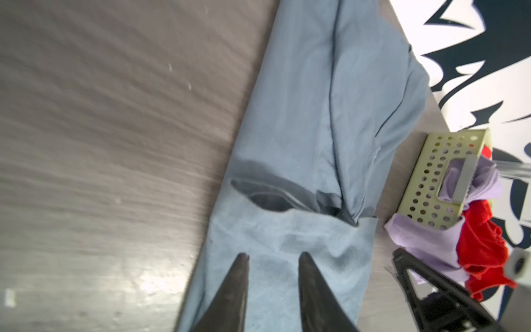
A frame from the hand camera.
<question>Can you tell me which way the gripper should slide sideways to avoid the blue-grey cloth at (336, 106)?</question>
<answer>Left.</answer>
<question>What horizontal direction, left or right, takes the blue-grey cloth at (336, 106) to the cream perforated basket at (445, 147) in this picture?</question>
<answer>Right.</answer>
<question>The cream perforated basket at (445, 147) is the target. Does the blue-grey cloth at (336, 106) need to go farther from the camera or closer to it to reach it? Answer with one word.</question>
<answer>Farther.</answer>
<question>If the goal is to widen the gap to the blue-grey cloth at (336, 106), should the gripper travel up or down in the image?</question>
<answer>Down.</answer>
